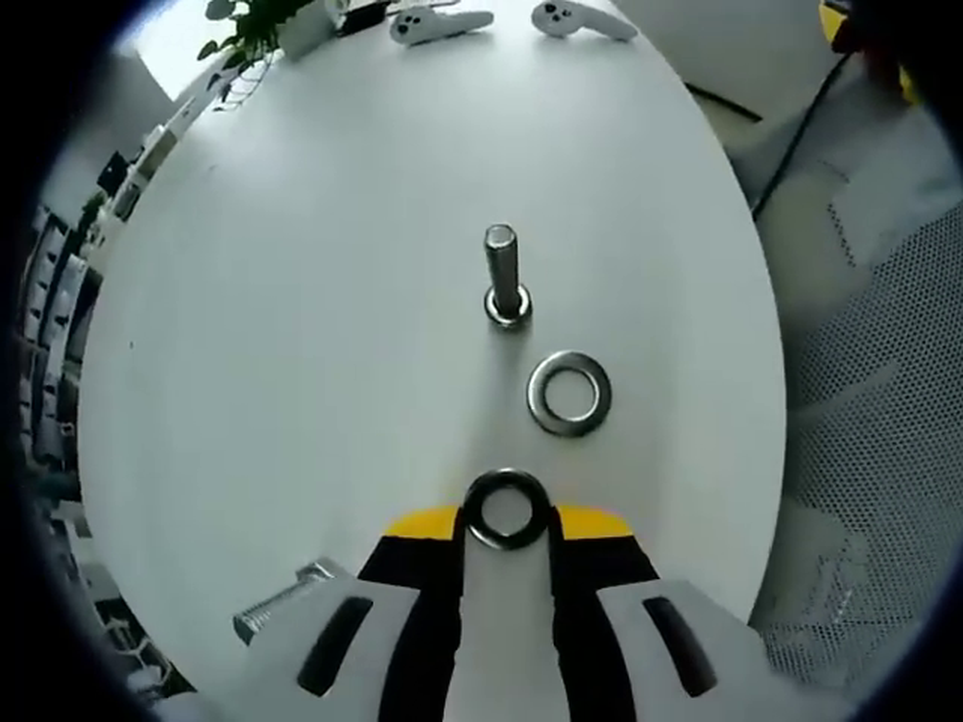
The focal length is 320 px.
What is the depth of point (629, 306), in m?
0.143
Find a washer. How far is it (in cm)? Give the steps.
Location: (577, 361)
Edge pixels: (569, 351), (569, 436)
Apparent size = 436 - 351 = 85 px
True size: about 3.7 cm
Depth = focal length * true size / apparent size = 320 * 3.7 / 85 = 13.9 cm
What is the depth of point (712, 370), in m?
0.134
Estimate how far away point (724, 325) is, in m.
0.138
